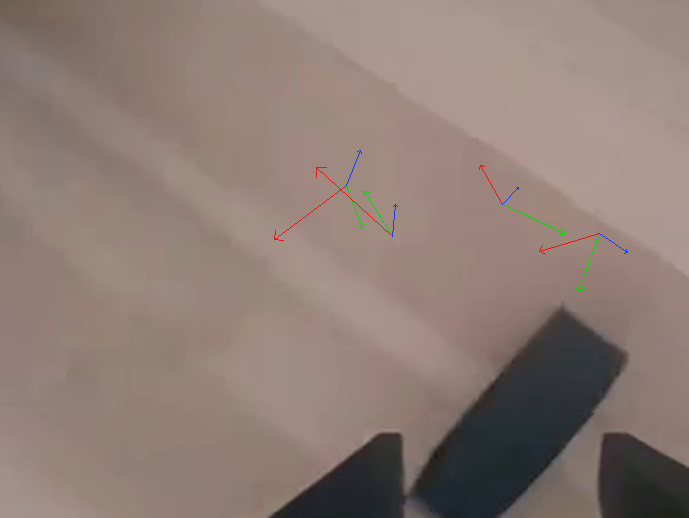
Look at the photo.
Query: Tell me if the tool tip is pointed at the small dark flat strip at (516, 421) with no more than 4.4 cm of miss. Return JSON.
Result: {"answer": true}
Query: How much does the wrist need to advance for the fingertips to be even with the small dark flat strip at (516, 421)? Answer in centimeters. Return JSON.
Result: {"answer_cm": 4.8}
